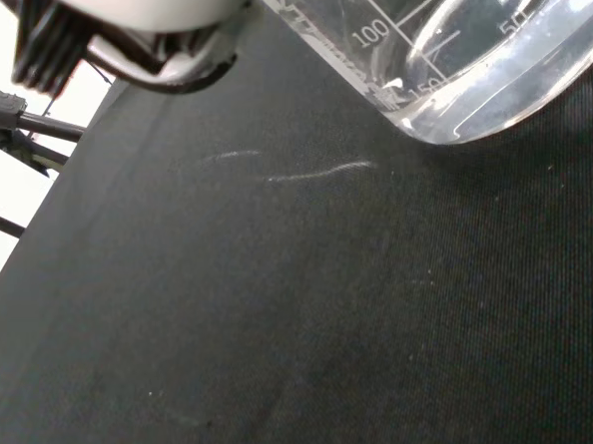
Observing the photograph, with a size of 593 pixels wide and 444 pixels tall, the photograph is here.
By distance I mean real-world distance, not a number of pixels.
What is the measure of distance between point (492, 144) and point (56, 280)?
1.046 ft

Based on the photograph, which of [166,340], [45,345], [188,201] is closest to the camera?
[166,340]

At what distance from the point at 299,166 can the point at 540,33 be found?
0.100 metres

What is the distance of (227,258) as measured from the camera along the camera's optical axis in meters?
0.210

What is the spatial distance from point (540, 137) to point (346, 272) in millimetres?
55

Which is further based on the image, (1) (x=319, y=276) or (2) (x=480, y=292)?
(1) (x=319, y=276)

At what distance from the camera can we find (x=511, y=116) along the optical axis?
13.2cm

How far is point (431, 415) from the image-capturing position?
110mm

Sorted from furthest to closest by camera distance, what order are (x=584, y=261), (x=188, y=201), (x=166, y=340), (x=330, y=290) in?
(x=188, y=201) > (x=166, y=340) > (x=330, y=290) > (x=584, y=261)

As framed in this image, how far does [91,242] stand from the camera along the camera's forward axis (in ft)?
1.210

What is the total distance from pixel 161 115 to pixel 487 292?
1.098 feet

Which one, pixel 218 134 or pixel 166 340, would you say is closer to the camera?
pixel 166 340

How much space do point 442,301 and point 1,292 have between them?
474 mm

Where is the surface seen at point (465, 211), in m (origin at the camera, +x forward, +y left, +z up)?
(0.132, -0.036, 0.002)

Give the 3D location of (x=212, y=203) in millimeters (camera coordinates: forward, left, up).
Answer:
(251, 35, 8)

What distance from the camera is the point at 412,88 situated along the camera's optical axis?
0.134 metres

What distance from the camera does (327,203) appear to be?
0.178 meters

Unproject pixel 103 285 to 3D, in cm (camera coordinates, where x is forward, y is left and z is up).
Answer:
(30.3, 9.6, -3.2)

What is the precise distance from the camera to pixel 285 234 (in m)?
0.188

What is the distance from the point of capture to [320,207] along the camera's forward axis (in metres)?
0.180

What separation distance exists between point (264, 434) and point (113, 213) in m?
0.253

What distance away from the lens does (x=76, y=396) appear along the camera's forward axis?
0.250 metres

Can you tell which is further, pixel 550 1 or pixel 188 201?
pixel 188 201
